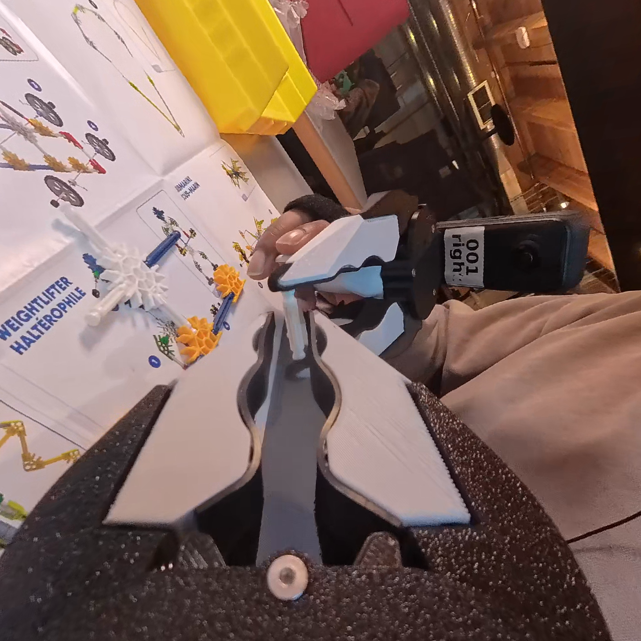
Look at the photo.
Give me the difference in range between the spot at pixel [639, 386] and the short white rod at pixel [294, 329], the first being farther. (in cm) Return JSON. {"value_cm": 11.1}
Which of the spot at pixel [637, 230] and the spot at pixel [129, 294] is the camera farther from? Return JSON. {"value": "spot at pixel [637, 230]"}
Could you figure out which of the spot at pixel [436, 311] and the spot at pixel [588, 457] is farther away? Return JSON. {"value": "spot at pixel [436, 311]"}
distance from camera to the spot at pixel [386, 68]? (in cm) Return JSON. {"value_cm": 509.6}
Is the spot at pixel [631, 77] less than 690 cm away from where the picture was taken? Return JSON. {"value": true}
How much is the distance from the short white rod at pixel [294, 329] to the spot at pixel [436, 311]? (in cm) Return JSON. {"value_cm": 30.7}
